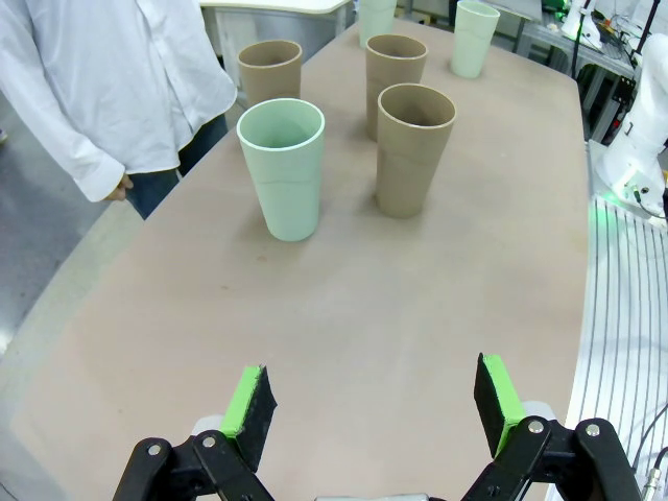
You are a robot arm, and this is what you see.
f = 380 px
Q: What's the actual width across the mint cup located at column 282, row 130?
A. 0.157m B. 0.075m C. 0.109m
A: B
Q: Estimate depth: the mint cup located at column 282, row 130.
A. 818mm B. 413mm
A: B
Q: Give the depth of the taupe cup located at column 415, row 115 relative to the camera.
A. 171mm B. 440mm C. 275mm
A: B
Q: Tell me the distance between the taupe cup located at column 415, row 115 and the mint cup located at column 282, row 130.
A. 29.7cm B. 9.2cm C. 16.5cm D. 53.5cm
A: C
